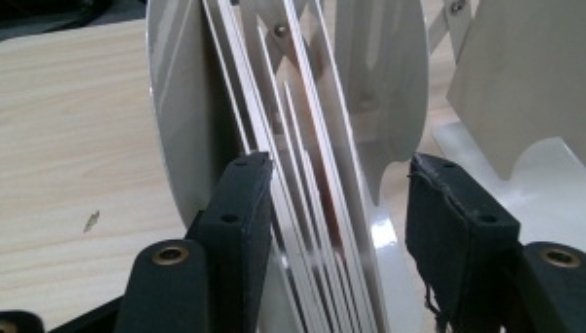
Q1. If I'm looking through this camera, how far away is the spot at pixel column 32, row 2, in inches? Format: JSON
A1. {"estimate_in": 55.6}

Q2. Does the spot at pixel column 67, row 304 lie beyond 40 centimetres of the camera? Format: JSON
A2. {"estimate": false}

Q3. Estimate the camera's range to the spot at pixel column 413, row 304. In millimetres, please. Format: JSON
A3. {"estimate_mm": 225}

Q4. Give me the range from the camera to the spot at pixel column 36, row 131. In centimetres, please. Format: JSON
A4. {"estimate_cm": 31.8}

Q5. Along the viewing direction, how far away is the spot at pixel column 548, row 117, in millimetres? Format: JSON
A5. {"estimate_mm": 200}

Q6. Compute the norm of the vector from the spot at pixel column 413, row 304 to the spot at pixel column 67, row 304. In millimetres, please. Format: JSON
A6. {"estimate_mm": 190}

